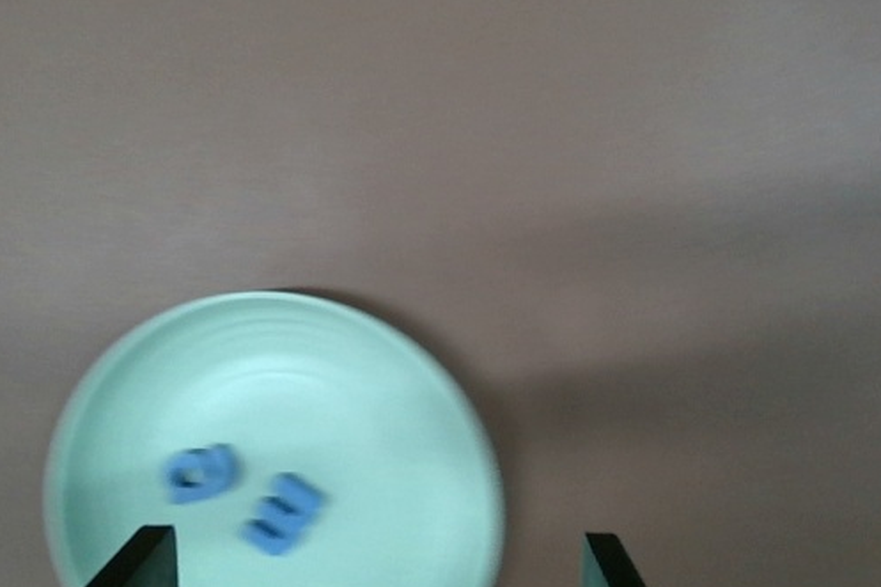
Operator: Which side of centre, right or left, is the only one the blue rounded a-like letter is present in?
Robot: left
Operator: If we cropped this photo down to only its right half, would the blue rounded a-like letter still be in it?
Robot: no
